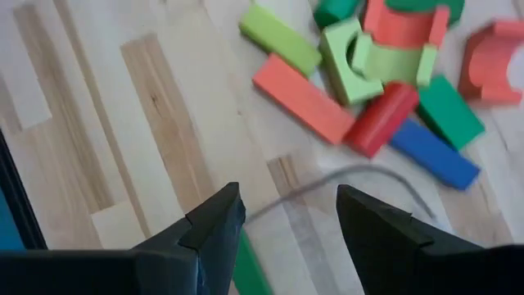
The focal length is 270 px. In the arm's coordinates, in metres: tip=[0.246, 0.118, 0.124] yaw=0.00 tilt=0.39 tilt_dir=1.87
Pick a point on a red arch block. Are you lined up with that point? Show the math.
Red arch block: at (399, 29)
Going straight down, the gripper lands at: (297, 170)
Error right in the picture ~ 0.082 m
Error up in the picture ~ 0.117 m
Picture right, in the arm's axes = (cos(yaw), sin(yaw)) = (cos(0.00), sin(0.00)) = (1.000, 0.000)
Picture up, in the arm's axes = (-sin(yaw), cos(yaw)) = (0.000, 1.000)
Move = error right * picture right + error up * picture up = 0.082 * (1.000, 0.000) + 0.117 * (0.000, 1.000) = (0.082, 0.117) m
Target = tip + move = (0.246, 0.118) + (0.082, 0.117) = (0.328, 0.235) m
Distance to move = sqrt(0.082**2 + 0.117**2) = 0.143 m
Lined up (within 0.02 m)? 0.143 >= 0.02, so no
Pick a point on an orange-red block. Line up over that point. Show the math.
Orange-red block: at (277, 79)
Going straight down, the gripper lands at: (297, 170)
Error right in the picture ~ -0.017 m
Error up in the picture ~ 0.078 m
Picture right, in the arm's axes = (cos(yaw), sin(yaw)) = (cos(0.00), sin(0.00)) = (1.000, 0.000)
Picture up, in the arm's axes = (-sin(yaw), cos(yaw)) = (0.000, 1.000)
Move = error right * picture right + error up * picture up = -0.017 * (1.000, 0.000) + 0.078 * (0.000, 1.000) = (-0.017, 0.078) m
Target = tip + move = (0.246, 0.118) + (-0.017, 0.078) = (0.229, 0.196) m
Distance to move = sqrt((-0.017)**2 + 0.078**2) = 0.080 m
Lined up to begin with (within 0.02 m)? 0.080 >= 0.02, so no
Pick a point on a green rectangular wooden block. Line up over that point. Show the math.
Green rectangular wooden block: at (448, 117)
Going straight down, the gripper lands at: (297, 170)
Error right in the picture ~ 0.121 m
Error up in the picture ~ 0.045 m
Picture right, in the arm's axes = (cos(yaw), sin(yaw)) = (cos(0.00), sin(0.00)) = (1.000, 0.000)
Picture up, in the arm's axes = (-sin(yaw), cos(yaw)) = (0.000, 1.000)
Move = error right * picture right + error up * picture up = 0.121 * (1.000, 0.000) + 0.045 * (0.000, 1.000) = (0.121, 0.045) m
Target = tip + move = (0.246, 0.118) + (0.121, 0.045) = (0.367, 0.163) m
Distance to move = sqrt(0.121**2 + 0.045**2) = 0.129 m
Lined up to begin with (within 0.02 m)? 0.129 >= 0.02, so no
